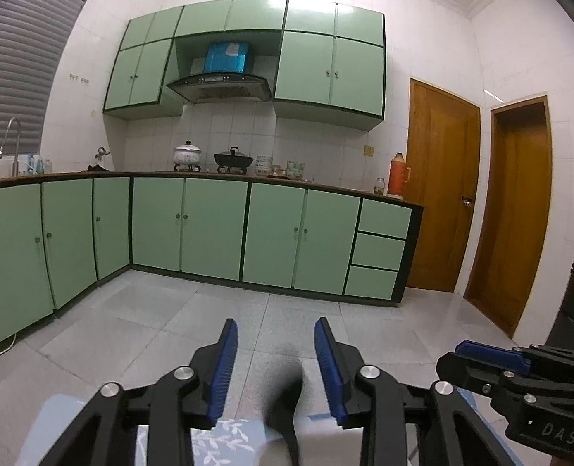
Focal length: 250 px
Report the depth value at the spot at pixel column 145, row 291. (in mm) 1450 millimetres
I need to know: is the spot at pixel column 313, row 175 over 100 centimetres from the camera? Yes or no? Yes
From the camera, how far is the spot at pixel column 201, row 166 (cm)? 211.3 centimetres
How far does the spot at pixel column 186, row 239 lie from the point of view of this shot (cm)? 170.0 centimetres
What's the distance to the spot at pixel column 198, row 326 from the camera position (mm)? 1194 millimetres
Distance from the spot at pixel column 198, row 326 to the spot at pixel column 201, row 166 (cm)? 145.4 centimetres
